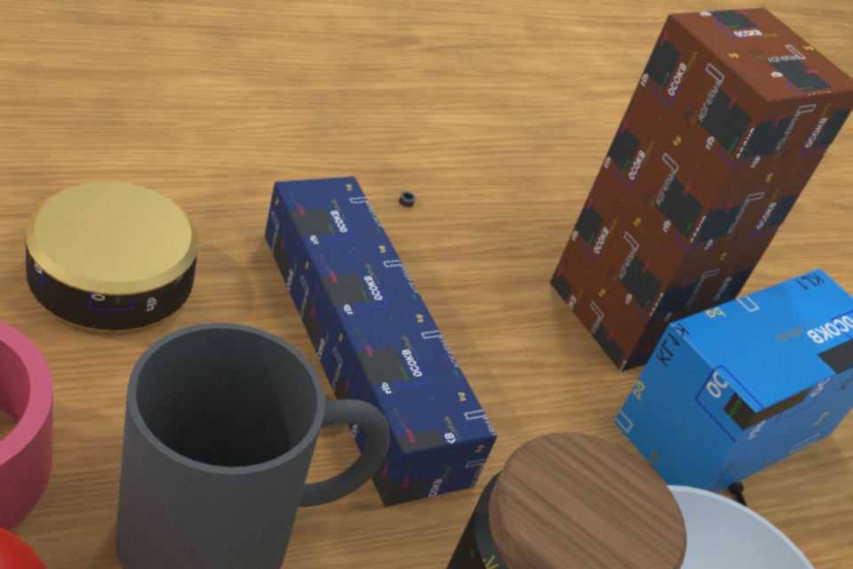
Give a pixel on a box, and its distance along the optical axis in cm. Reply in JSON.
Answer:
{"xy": [698, 175], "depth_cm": 52.0}

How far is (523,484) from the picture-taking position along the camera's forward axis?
34.3 centimetres

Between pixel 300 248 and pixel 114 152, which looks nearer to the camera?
pixel 300 248

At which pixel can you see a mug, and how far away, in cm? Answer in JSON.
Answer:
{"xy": [227, 422], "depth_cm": 45.9}

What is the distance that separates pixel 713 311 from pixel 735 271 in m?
0.06

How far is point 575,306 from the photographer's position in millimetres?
624

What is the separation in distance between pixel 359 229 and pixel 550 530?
27.1cm

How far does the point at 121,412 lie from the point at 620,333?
275mm

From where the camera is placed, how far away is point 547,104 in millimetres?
796

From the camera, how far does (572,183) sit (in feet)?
2.39

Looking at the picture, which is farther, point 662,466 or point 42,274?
point 662,466

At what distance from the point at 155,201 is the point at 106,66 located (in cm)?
18.4

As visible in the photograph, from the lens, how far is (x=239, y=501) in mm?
382

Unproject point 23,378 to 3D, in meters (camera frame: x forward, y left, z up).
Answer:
(0.449, 0.173, -0.040)

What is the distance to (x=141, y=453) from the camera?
379mm

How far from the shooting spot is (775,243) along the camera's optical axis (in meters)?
0.73

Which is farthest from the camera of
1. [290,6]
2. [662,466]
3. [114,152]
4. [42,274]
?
[290,6]

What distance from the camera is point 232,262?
0.59m

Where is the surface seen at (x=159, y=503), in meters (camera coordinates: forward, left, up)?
(0.388, 0.099, -0.081)
